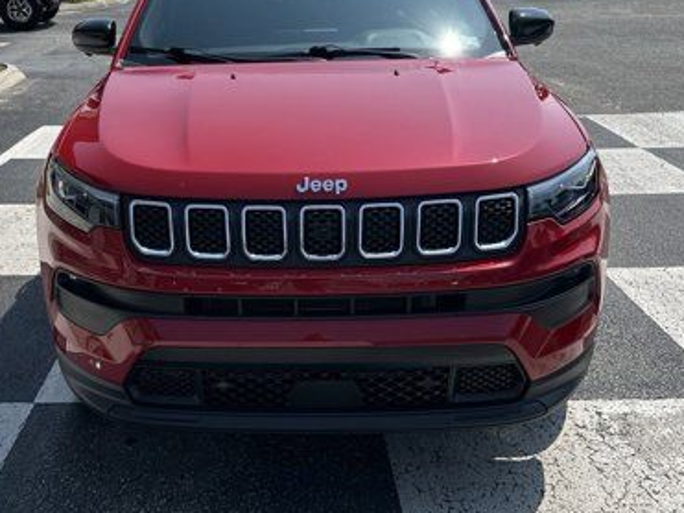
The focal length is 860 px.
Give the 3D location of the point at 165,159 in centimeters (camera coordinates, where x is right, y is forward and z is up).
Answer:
(-53, 253, 29)

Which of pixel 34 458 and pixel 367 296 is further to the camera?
pixel 34 458

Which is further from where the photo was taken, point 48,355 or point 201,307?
point 48,355

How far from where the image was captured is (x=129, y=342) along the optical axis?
8.10ft

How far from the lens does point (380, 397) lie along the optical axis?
2516mm

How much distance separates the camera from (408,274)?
2.43 meters

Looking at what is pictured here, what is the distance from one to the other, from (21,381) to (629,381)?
253cm

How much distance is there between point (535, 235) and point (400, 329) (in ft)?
1.62

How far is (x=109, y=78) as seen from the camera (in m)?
3.31

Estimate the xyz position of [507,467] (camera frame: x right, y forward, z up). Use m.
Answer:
(0.57, 3.10, -0.73)

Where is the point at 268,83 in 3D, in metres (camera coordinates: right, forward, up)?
(-0.27, 3.05, 0.62)

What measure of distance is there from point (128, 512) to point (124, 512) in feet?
0.04

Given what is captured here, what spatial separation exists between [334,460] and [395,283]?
952 mm

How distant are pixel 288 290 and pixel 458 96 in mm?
996

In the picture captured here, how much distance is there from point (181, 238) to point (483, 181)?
88 centimetres

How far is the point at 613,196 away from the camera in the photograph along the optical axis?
19.5 feet

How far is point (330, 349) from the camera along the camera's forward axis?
241cm

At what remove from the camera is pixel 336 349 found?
2.41 meters

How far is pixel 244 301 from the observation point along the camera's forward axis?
2433 mm

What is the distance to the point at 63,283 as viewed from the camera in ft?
8.64

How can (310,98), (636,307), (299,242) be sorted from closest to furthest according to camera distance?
(299,242), (310,98), (636,307)

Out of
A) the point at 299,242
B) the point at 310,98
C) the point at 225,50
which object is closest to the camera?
the point at 299,242

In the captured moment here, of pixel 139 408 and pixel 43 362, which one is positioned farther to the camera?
pixel 43 362
